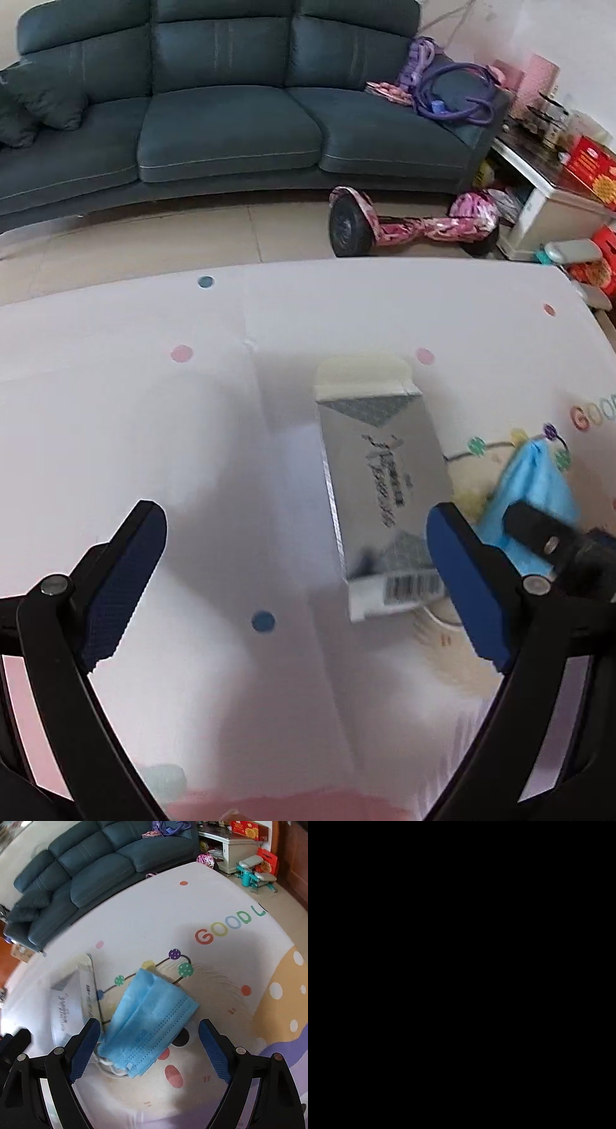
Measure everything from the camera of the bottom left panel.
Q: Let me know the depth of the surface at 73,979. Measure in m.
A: roughly 0.181 m
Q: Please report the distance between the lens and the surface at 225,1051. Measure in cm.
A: roughly 7.2 cm
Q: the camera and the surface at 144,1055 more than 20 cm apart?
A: no
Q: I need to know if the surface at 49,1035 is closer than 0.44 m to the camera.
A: yes
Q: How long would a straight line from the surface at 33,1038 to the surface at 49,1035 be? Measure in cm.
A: roughly 6.0 cm
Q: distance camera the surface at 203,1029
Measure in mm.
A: roughly 104 mm
